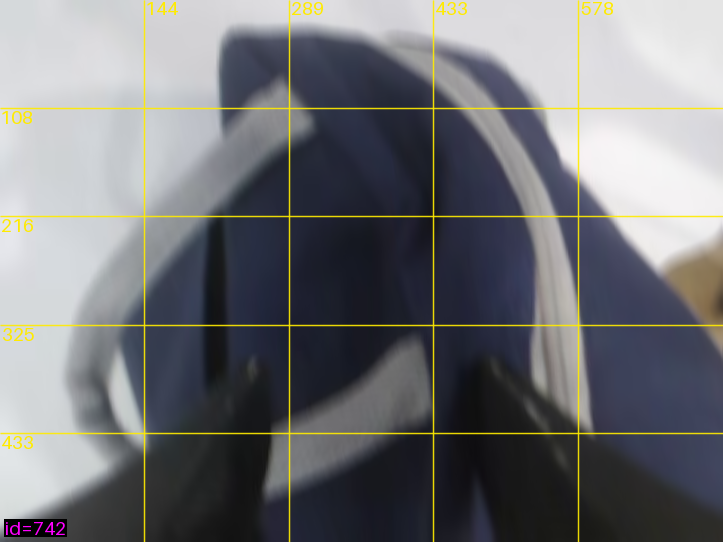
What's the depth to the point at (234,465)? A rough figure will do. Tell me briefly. Close to 93 millimeters.
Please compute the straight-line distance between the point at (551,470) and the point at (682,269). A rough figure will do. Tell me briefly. About 362 millimeters, straight-line.
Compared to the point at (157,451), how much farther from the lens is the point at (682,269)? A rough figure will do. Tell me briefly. 301 millimeters.
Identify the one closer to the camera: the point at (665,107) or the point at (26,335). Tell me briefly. Should be the point at (26,335).
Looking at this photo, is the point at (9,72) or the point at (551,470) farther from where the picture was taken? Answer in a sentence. I think the point at (9,72).
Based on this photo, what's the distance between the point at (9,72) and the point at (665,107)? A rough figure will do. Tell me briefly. Estimated: 443 millimeters.
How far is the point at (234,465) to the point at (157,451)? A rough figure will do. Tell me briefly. roughly 15 millimeters
